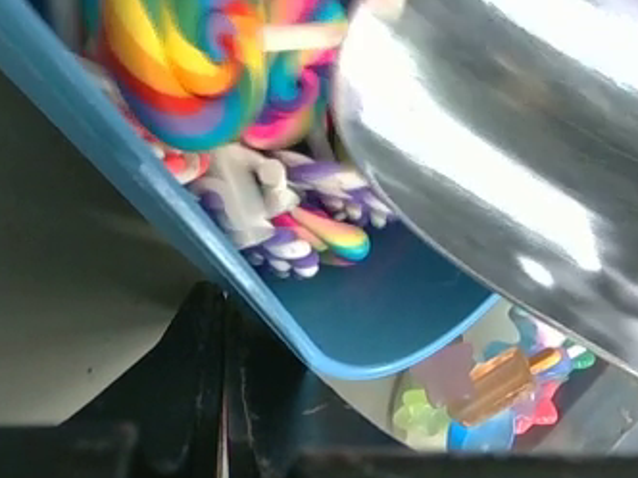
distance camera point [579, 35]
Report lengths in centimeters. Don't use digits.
Eleven centimetres
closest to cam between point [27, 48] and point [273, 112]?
Point [27, 48]
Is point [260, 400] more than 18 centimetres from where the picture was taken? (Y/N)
N
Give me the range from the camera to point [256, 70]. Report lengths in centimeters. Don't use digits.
Eight centimetres
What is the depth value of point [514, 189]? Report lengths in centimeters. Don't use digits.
Eleven centimetres
